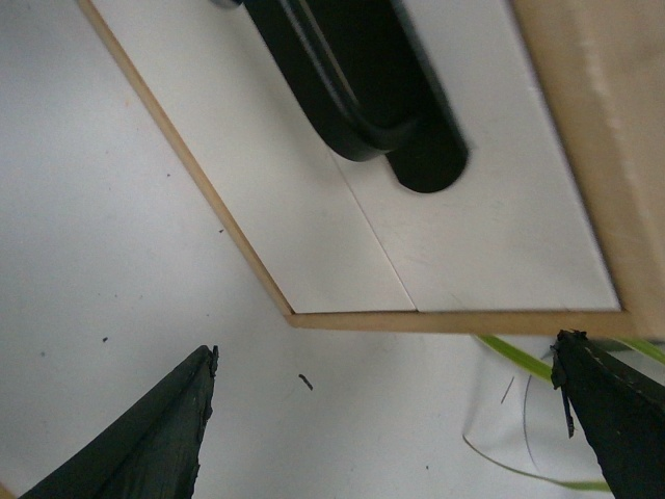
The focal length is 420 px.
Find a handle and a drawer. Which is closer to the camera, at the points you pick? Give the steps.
Handle: at (364, 84), depth ≈ 11.0 cm
Drawer: at (499, 230), depth ≈ 13.5 cm
Depths: 11.0 < 13.5
Closer to the camera: handle
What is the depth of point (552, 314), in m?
0.14
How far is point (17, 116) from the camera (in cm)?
20.1
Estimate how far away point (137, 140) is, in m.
0.24
